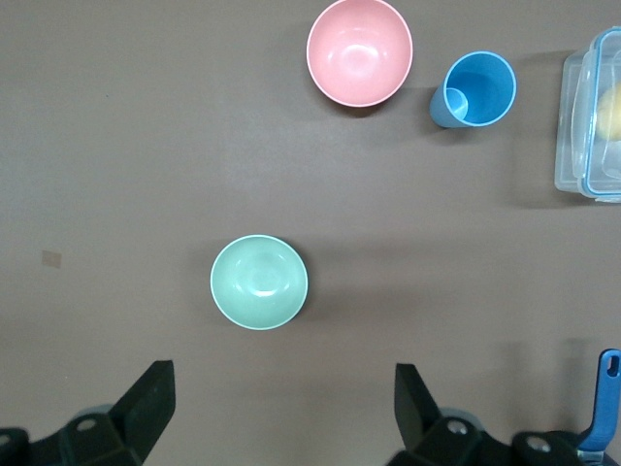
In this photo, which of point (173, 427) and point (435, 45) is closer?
point (435, 45)

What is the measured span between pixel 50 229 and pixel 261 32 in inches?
16.95

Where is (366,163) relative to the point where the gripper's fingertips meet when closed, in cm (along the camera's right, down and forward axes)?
(8.8, -16.3, 38.2)

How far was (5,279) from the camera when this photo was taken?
579 millimetres

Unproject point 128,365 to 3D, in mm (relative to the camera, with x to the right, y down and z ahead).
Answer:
(-295, 209, 596)

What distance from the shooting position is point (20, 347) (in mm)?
594

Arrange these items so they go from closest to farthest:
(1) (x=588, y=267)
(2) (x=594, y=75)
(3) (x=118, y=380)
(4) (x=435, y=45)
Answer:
(2) (x=594, y=75)
(4) (x=435, y=45)
(1) (x=588, y=267)
(3) (x=118, y=380)

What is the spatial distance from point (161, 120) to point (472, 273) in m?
0.512

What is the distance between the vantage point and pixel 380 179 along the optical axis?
1.800 ft

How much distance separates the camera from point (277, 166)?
0.550m

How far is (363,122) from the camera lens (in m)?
0.538

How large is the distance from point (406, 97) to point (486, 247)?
0.820 ft

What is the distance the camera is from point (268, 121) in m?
0.540

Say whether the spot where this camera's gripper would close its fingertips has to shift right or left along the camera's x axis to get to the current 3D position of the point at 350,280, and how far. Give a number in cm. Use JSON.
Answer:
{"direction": "right", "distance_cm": 6.8}

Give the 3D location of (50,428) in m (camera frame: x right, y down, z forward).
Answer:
(-0.432, 0.320, 0.613)

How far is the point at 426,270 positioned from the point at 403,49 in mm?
311

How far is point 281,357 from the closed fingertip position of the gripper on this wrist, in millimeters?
449

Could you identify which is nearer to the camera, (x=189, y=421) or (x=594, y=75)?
(x=594, y=75)

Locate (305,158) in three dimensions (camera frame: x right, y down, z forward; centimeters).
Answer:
(-1.1, -11.0, 54.7)

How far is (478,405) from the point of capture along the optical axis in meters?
0.593

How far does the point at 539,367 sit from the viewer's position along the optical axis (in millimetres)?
583

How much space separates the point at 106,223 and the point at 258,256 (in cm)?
23.7

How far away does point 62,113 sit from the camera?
0.544 meters

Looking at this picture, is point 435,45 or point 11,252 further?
point 11,252

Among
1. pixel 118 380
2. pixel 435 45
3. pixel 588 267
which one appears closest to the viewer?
pixel 435 45

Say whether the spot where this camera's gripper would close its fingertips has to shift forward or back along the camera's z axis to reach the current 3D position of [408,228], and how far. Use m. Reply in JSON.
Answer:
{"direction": "forward", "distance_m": 0.394}

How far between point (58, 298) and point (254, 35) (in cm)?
49.8
